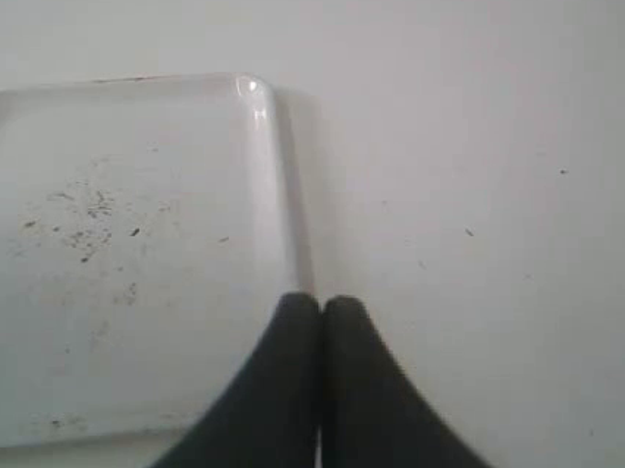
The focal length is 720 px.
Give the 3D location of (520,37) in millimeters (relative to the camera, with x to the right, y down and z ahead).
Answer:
(153, -145, 522)

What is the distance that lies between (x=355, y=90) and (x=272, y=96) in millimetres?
57

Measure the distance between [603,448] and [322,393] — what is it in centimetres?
21.9

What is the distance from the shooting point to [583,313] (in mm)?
327

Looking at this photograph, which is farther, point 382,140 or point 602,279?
point 382,140

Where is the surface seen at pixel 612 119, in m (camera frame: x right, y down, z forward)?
(0.184, -0.070, 0.439)

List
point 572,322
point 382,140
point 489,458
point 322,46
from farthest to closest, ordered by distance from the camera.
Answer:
point 322,46, point 382,140, point 572,322, point 489,458

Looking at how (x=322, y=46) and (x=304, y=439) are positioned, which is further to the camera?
(x=322, y=46)

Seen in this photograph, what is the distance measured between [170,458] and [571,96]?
17.34 inches

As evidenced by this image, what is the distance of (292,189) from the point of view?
39.9cm

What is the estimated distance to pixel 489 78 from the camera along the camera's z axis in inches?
18.91

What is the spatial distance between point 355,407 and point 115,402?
23.5cm

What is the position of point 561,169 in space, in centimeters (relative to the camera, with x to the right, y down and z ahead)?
(14.0, -3.6, 40.4)

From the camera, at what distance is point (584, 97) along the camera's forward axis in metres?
0.458

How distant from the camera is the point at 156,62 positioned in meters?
0.509

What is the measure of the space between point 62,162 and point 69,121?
0.044 metres

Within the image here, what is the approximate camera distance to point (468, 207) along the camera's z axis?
382mm

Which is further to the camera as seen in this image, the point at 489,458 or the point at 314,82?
the point at 314,82

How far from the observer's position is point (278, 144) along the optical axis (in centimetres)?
42.6

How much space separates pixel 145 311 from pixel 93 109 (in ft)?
0.602

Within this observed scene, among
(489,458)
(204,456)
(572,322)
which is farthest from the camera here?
(572,322)

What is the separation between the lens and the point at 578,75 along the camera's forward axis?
1.570ft

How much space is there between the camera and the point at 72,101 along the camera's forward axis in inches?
18.42
